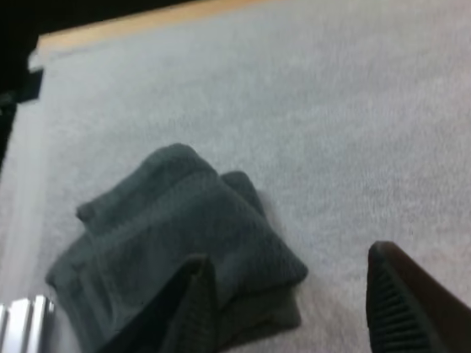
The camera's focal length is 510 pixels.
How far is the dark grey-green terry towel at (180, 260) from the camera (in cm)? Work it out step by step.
Actual size ≈ 15.1 cm
Edges: (69, 316), (265, 219)
Size in pixels = sqrt((265 - 69)^2 + (316 - 219)^2) = 219 px
Depth = focal length * actual size / size in pixels = 510 * 15.1 / 219 = 35.2 cm
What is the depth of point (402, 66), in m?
0.53
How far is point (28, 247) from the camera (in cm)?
43.0
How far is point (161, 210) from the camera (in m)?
0.38
